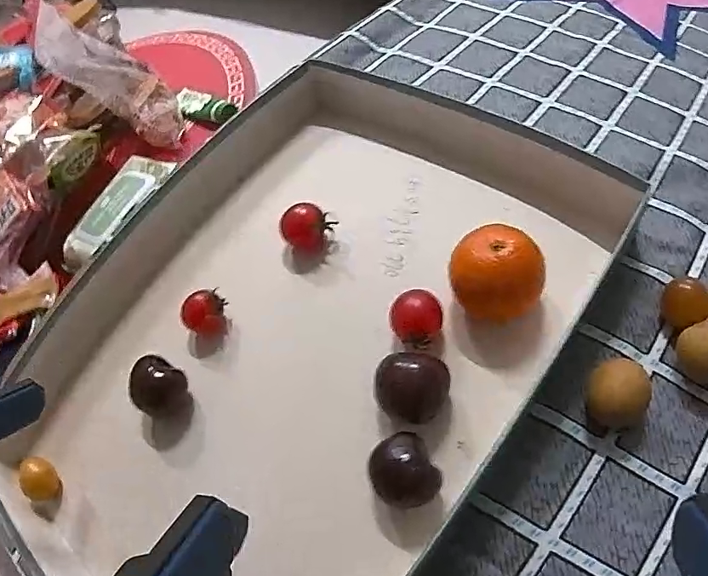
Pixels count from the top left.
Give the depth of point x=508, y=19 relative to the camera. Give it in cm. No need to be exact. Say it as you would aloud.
thirty-four centimetres
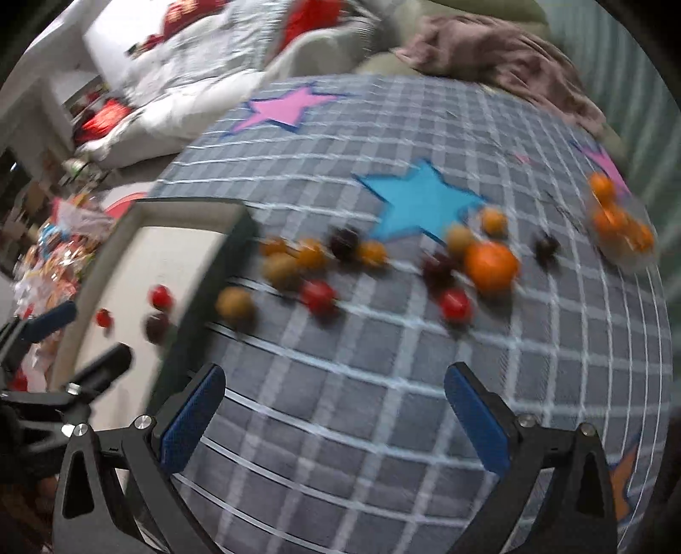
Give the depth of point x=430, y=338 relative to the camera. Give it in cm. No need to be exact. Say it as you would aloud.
seventeen centimetres
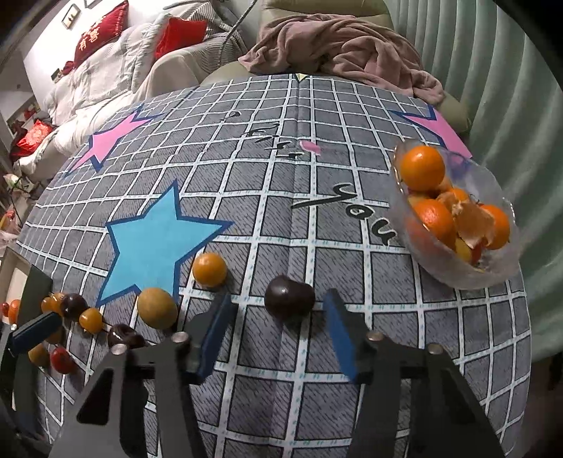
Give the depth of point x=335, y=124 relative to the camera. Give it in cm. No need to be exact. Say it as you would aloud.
twenty-three centimetres
